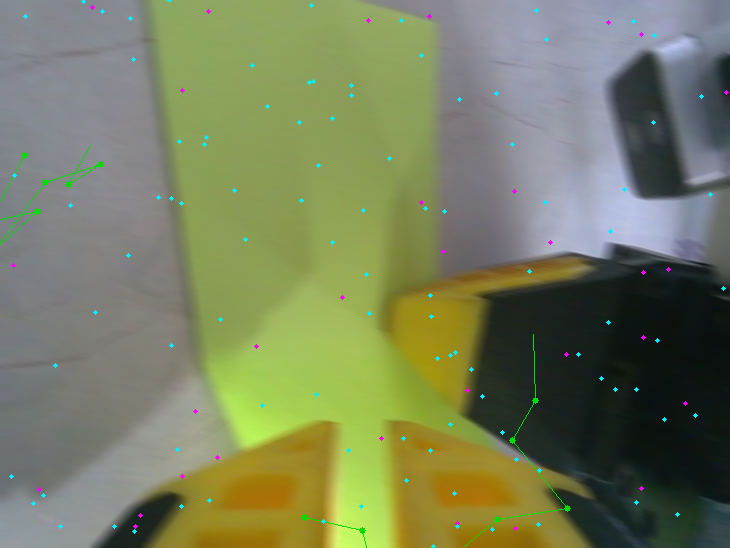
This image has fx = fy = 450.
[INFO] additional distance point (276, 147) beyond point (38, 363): 2.9 centimeters.
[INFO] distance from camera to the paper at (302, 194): 12.1 centimeters.
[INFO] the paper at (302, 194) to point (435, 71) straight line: 6.9 centimeters.
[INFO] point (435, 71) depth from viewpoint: 15.1 centimeters.
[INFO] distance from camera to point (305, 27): 11.3 centimeters.
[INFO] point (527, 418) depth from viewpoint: 12.3 centimeters.
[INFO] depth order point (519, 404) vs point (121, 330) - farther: Point (519, 404).
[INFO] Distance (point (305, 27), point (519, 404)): 11.5 centimeters.
